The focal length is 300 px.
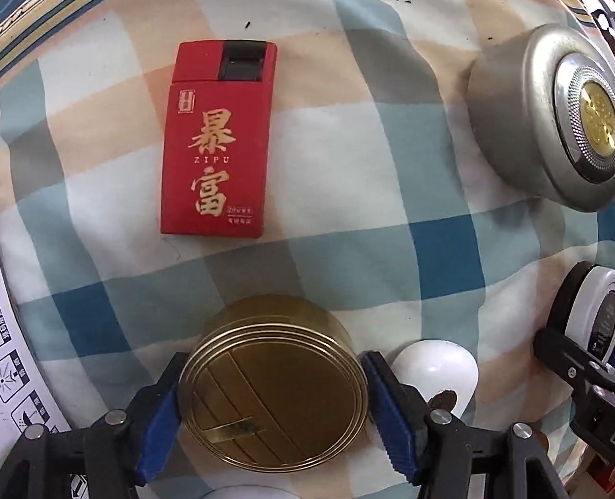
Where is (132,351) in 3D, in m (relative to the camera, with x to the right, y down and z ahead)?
(-0.076, 0.044, 0.110)

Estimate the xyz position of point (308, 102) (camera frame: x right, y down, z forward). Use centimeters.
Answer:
(0.1, -5.4, 10.1)

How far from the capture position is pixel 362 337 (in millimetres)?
119

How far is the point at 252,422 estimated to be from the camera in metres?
0.086

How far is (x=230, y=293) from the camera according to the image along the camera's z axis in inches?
4.34

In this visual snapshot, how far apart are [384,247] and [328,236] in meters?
0.023

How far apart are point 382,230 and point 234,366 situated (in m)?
0.072

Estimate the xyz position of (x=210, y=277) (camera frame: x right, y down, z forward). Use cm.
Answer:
(-3.6, 1.0, 10.8)

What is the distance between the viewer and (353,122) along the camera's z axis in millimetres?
104

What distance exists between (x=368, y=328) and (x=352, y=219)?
0.045 m

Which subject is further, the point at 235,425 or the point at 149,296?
the point at 149,296

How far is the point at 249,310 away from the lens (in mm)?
97

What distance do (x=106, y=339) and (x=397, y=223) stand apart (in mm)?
134

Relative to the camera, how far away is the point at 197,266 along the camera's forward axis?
0.351ft

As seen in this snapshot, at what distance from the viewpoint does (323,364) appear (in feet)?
0.285

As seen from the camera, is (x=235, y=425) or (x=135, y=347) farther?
(x=135, y=347)

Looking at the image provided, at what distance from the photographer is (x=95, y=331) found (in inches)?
4.18

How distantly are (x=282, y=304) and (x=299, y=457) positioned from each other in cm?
5.7

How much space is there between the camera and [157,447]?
63mm

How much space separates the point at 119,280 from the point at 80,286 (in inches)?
0.88

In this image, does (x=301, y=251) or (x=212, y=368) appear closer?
(x=212, y=368)
